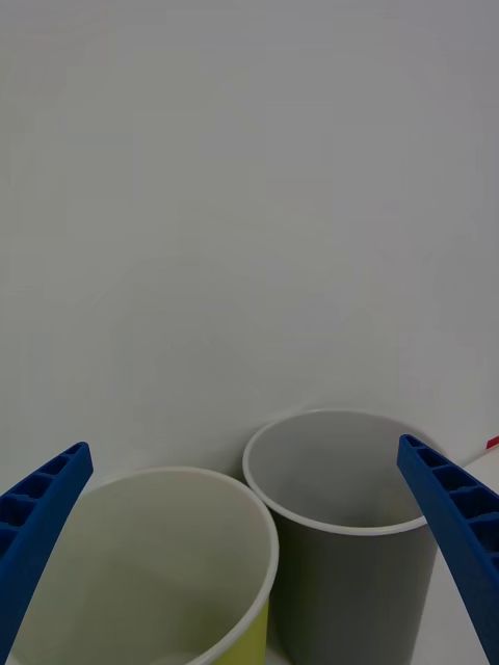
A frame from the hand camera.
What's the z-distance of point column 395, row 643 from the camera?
~388 mm.
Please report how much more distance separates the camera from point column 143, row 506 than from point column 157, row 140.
~52 mm.
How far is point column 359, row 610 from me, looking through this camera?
~358 mm.
